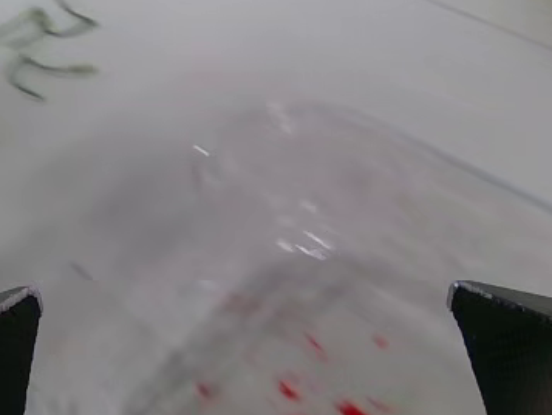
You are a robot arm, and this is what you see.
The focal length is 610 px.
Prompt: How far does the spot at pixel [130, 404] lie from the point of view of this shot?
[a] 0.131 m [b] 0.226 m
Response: b

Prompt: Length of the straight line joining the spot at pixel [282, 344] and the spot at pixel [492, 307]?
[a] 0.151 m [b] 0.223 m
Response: a

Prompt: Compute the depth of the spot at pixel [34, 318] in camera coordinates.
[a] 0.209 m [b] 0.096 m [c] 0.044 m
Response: b

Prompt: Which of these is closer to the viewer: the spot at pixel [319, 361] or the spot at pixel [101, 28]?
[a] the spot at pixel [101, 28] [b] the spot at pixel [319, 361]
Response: b

